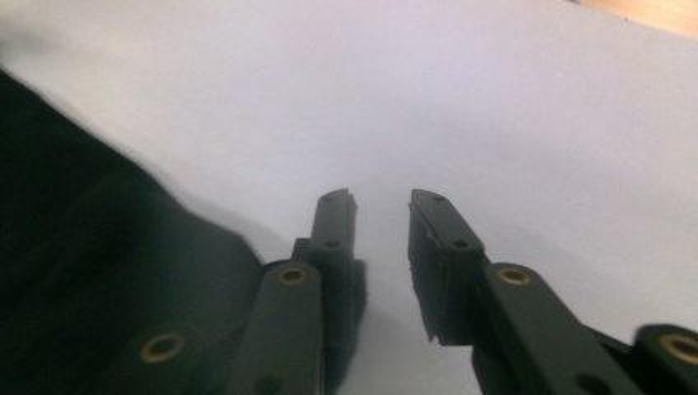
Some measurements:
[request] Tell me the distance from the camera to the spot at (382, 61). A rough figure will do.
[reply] I'd estimate 22 cm.
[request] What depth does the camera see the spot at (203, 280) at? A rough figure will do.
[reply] Roughly 14 cm from the viewpoint.
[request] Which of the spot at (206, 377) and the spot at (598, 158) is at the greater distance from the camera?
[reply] The spot at (598, 158) sits farther back.
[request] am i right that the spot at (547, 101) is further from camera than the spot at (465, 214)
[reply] yes
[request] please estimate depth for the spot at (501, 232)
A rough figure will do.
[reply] Somewhere near 16 cm.
